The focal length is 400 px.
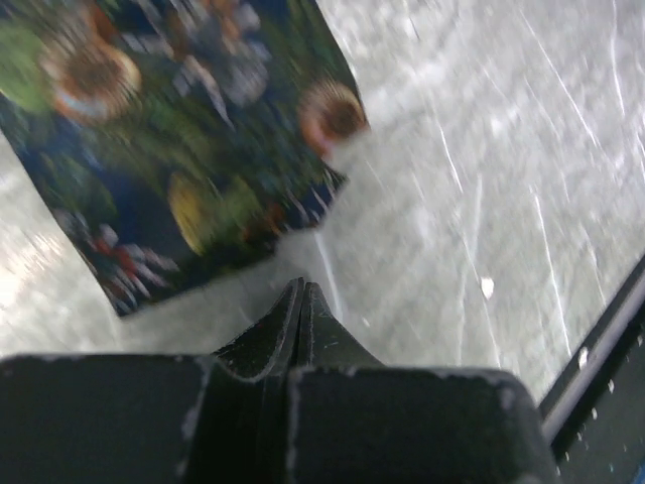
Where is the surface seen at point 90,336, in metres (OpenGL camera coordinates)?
(-0.074, -0.029, -0.126)

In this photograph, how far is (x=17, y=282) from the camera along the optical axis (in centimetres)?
11.8

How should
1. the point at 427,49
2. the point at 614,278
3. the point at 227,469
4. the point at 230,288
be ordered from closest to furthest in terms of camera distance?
the point at 227,469, the point at 230,288, the point at 427,49, the point at 614,278

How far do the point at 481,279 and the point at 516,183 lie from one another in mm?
55

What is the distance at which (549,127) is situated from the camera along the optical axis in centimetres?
21.2

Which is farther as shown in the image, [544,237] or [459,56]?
[544,237]

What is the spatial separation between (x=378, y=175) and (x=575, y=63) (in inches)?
5.90

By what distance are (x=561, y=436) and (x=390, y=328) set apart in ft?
0.437

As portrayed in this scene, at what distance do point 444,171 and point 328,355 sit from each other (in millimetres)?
129

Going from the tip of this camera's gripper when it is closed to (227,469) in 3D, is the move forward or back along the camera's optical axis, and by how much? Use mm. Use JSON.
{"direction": "back", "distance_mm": 104}

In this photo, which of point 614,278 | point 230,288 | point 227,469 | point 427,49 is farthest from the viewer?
point 614,278

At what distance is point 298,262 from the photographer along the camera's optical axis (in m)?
0.154

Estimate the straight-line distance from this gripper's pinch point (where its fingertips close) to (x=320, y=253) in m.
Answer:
0.017

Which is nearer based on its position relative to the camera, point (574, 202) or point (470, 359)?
point (470, 359)

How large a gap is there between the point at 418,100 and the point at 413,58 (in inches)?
0.73

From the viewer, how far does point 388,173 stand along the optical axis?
0.171 meters

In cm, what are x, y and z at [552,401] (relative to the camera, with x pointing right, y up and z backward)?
(12.6, -8.6, -21.3)

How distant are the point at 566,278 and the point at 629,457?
0.388 feet

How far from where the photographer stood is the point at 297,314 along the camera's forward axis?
4.31 inches

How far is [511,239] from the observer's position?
20.0 centimetres

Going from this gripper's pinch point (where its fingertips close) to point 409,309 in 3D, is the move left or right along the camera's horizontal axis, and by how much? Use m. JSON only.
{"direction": "right", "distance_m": 0.045}

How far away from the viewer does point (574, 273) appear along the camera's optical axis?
0.219m

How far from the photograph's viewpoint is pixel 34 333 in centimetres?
12.0

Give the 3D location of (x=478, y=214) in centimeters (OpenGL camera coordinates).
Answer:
(7.6, 1.5, -19.1)

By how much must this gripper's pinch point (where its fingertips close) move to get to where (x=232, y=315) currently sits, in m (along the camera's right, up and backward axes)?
(-0.027, -0.008, 0.005)

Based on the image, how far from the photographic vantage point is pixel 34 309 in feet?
0.393
